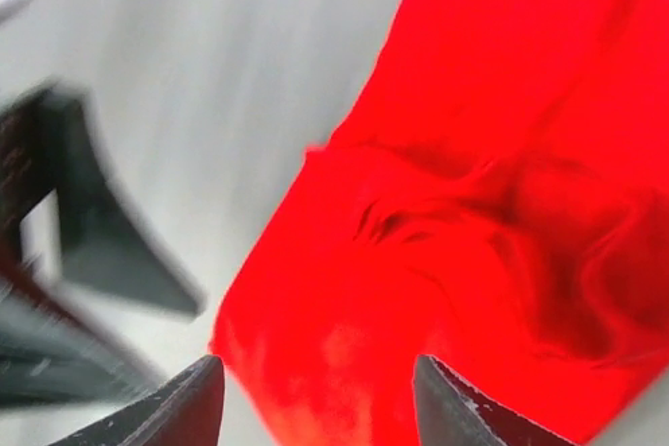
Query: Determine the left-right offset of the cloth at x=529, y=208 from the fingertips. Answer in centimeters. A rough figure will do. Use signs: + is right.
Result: 9
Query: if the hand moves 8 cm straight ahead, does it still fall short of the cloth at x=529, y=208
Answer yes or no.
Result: yes
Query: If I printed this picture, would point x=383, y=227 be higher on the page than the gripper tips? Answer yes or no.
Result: yes
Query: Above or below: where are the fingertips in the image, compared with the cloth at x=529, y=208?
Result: below
